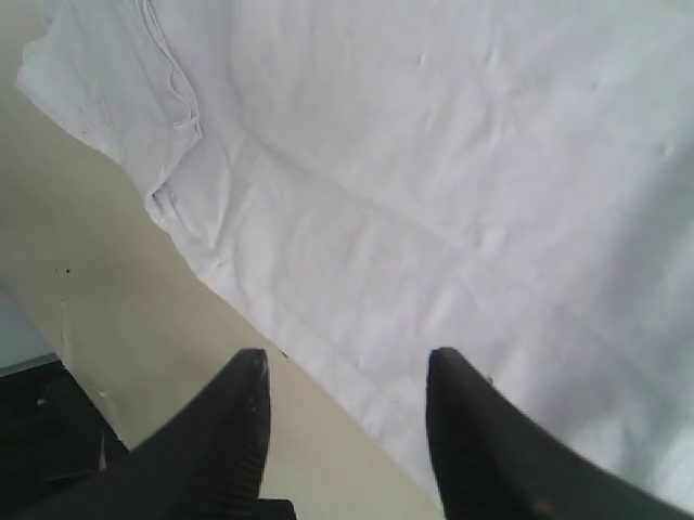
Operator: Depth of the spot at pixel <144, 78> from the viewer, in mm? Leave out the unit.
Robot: 413
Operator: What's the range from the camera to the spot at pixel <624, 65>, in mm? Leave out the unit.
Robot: 184
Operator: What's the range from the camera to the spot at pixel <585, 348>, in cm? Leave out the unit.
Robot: 20.4
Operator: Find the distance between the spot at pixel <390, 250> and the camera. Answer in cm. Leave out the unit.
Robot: 26.4
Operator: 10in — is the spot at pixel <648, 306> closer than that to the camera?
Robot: Yes.
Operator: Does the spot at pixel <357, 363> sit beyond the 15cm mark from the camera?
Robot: Yes.
